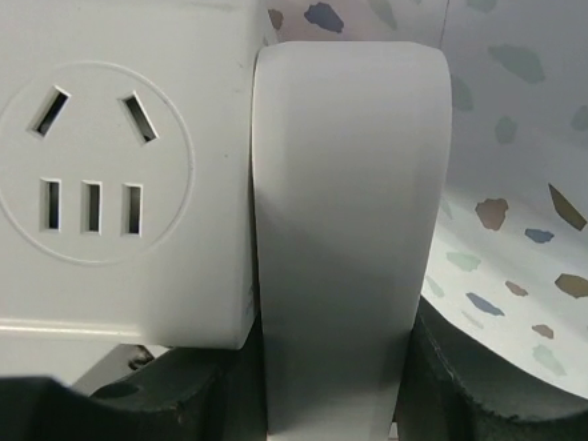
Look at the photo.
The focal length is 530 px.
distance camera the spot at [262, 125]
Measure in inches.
approximately 3.1 inches
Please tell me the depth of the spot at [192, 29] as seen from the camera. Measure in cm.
approximately 7.9 centimeters
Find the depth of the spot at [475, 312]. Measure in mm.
approximately 251 millimeters
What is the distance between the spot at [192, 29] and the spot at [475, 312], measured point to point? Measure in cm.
approximately 21.4 centimeters
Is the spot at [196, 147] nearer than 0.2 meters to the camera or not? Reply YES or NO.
YES
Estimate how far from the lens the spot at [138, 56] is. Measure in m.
approximately 0.079 meters
